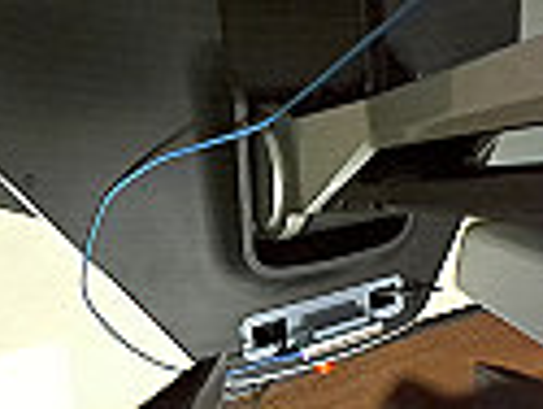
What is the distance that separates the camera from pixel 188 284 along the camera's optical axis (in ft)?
1.295

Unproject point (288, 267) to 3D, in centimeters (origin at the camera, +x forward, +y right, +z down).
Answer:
(40.7, 1.8, 6.5)

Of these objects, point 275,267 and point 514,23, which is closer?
point 275,267

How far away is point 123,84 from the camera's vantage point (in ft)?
1.141

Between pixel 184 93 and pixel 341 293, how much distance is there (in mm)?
288

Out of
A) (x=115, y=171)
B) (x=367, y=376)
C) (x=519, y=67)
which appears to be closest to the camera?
(x=519, y=67)

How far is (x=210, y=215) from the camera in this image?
391mm

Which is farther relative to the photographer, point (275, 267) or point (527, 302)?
point (527, 302)

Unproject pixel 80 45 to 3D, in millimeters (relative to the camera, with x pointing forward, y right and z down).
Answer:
(333, -160, -133)

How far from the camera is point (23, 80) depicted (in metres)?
0.322

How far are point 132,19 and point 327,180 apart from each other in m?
0.220

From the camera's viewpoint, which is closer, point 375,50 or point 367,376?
point 375,50

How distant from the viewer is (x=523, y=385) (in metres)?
0.091

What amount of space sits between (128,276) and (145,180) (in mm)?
91

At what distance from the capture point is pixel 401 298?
20.40 inches

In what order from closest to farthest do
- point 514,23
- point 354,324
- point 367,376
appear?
1. point 354,324
2. point 514,23
3. point 367,376

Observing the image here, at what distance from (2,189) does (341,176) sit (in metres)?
0.282

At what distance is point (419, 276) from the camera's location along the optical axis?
1.732 ft

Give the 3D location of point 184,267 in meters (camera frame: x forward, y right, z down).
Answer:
(0.390, -0.085, 0.062)

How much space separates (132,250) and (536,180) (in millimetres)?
319

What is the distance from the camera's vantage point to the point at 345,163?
296mm

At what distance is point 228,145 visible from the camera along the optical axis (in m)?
0.379
